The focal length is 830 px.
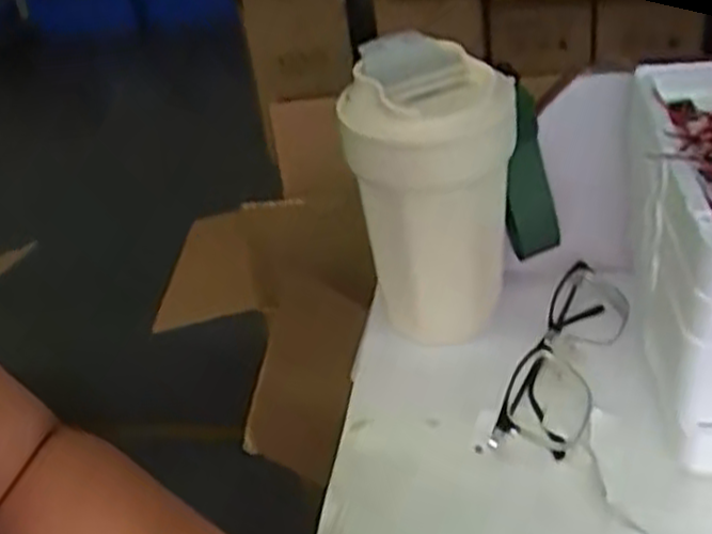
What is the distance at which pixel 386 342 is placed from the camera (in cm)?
47.6

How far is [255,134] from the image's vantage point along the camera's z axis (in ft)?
8.033

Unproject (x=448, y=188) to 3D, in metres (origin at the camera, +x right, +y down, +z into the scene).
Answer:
(0.047, -0.039, 0.416)

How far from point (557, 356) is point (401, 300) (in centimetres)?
8.9

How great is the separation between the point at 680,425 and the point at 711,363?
0.036 metres

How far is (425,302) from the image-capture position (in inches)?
17.82

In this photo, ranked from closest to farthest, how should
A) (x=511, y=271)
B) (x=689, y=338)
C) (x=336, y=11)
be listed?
(x=689, y=338), (x=511, y=271), (x=336, y=11)

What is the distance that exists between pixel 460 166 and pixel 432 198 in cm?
2.4

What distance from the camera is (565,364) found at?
42.9 cm

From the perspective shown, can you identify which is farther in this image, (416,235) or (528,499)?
(416,235)

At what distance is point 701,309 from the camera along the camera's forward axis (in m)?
0.315

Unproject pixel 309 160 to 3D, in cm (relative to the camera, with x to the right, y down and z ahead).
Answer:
(-6.9, -15.6, 121.9)

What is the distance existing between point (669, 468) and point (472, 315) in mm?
138

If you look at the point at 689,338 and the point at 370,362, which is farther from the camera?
the point at 370,362

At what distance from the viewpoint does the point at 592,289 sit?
47.6cm

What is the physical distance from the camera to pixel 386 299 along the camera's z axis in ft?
1.514

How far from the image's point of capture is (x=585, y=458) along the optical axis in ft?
1.272

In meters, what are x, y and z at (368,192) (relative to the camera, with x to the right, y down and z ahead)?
(0.007, -0.037, 0.419)

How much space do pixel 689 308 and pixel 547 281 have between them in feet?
0.586

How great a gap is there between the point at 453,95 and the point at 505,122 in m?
0.030

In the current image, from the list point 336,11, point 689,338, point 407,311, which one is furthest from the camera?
point 336,11

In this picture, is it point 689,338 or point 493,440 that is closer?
point 689,338

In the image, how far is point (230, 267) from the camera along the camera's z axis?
39.88 inches
